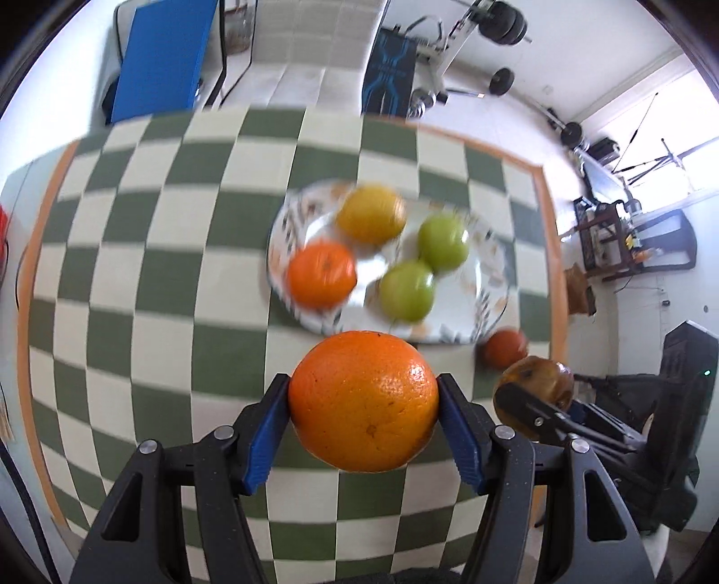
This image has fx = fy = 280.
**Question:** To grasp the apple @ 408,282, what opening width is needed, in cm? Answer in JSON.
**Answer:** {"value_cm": 5.3}

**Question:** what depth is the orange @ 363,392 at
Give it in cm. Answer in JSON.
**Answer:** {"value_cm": 9.0}

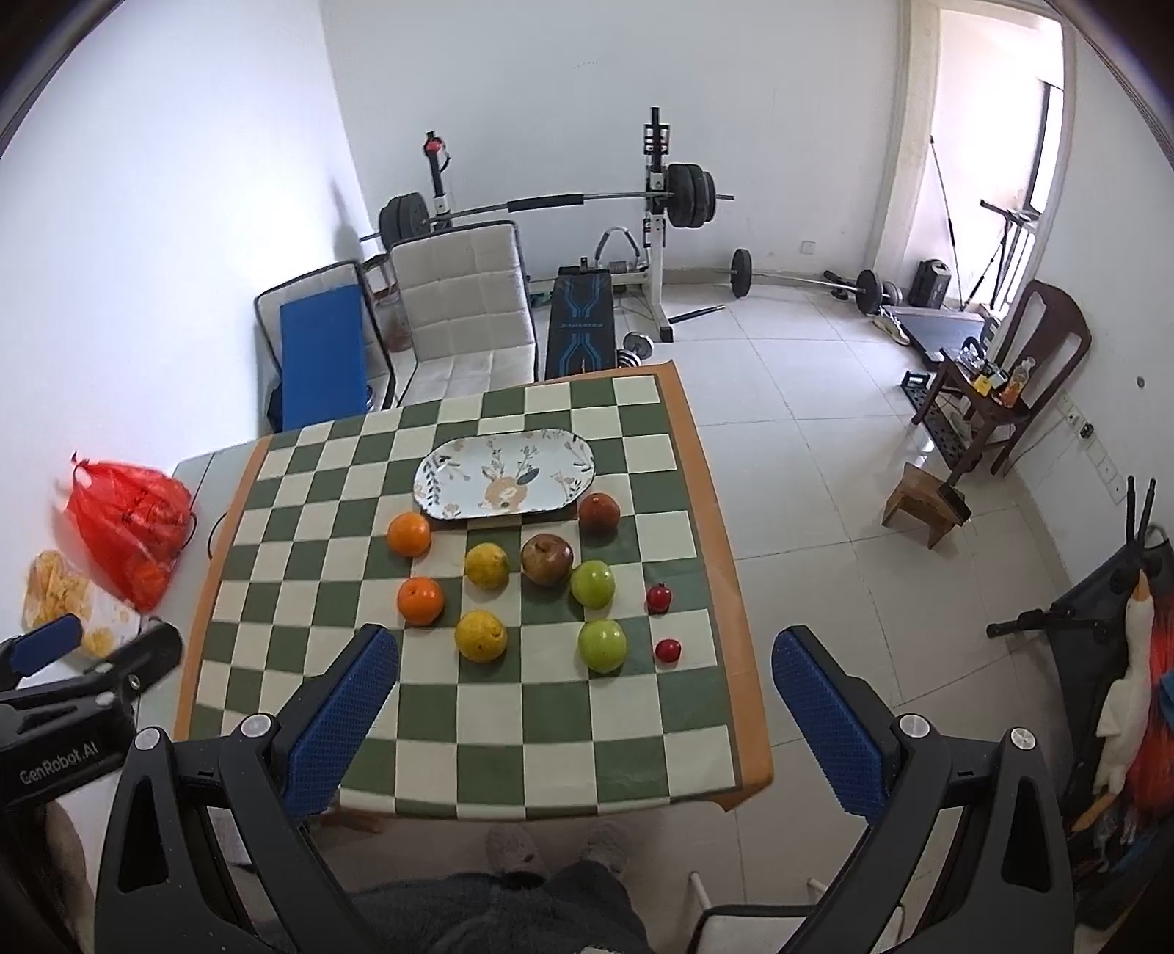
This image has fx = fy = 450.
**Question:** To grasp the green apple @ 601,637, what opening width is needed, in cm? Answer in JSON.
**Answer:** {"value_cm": 5.4}

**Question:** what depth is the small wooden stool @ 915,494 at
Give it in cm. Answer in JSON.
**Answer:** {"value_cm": 120.7}

